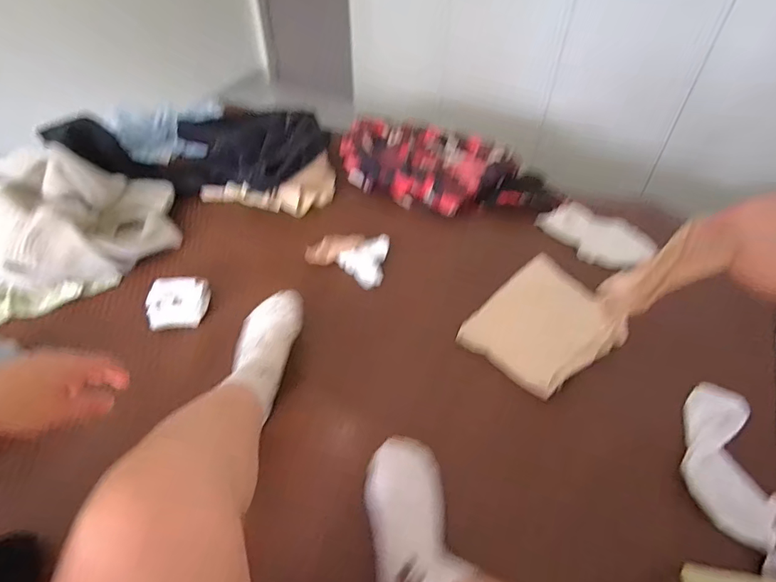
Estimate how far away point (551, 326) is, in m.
0.735
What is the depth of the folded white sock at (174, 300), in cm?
77.1
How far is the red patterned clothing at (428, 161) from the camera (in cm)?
107.0
